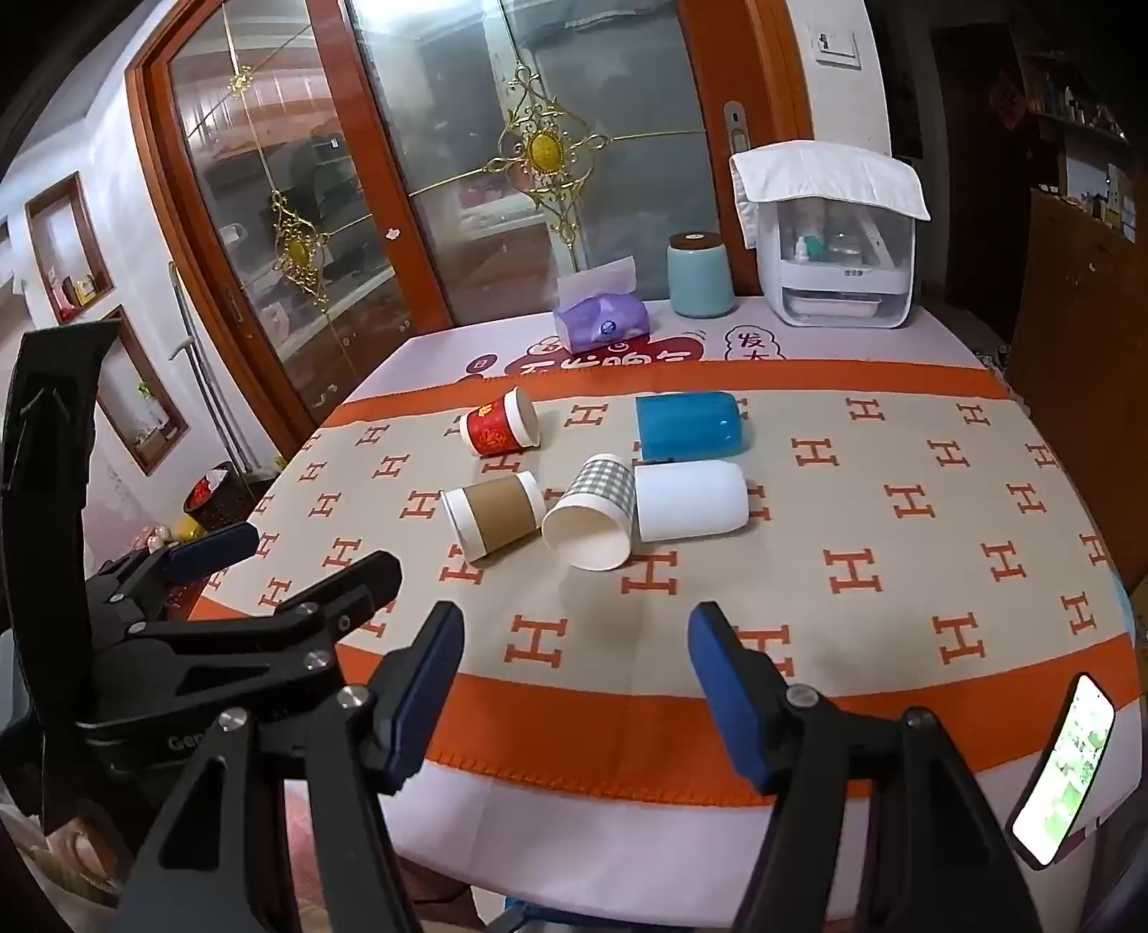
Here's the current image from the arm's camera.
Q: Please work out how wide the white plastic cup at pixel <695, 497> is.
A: 2.4 in
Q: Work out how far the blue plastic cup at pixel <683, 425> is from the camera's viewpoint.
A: 16.0 in
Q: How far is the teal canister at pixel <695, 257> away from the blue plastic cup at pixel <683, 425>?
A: 14.8 in
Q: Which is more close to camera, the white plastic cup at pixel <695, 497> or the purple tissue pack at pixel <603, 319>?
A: the white plastic cup
